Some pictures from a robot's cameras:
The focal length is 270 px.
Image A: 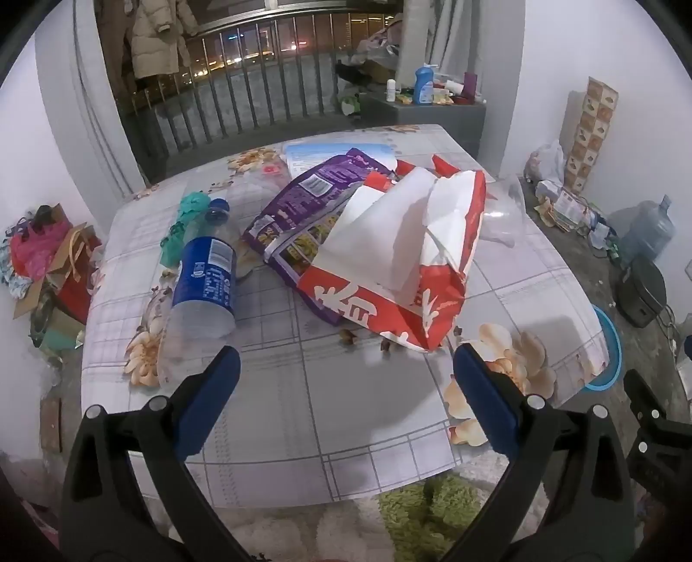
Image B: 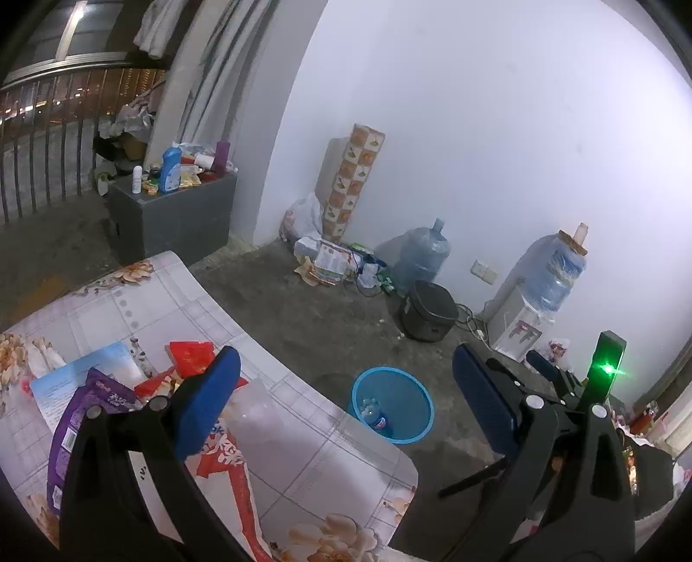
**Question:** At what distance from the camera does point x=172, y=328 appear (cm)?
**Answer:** 34 centimeters

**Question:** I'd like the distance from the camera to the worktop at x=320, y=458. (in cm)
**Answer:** 27 centimeters

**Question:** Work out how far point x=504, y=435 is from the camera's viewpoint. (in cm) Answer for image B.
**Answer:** 6 centimeters

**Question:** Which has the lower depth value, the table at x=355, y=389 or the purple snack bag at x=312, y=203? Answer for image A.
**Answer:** the table

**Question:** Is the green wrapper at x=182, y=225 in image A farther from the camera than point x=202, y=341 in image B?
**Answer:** no

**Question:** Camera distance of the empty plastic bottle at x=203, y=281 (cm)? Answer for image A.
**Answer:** 20 centimeters

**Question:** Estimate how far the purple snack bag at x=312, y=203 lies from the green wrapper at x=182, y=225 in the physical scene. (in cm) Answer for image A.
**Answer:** 16 centimeters

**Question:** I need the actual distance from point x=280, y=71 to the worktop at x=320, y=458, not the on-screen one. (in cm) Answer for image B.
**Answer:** 141 centimeters

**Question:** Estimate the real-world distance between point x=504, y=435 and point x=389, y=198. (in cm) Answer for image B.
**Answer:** 163 centimeters

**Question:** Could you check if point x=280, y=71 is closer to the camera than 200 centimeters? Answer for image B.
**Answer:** yes

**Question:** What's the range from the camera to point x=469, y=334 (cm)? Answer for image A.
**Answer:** 22 centimeters

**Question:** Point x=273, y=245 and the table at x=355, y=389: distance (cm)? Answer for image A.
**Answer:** 16 centimeters

